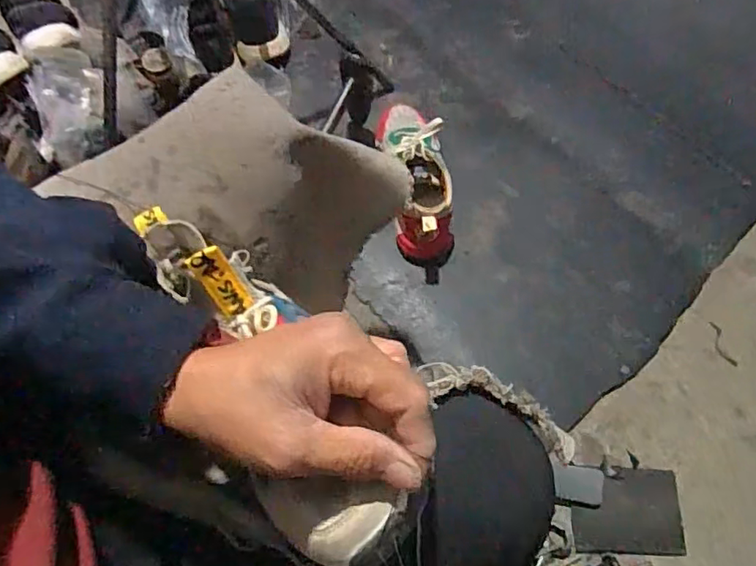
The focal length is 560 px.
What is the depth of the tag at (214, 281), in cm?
30.9
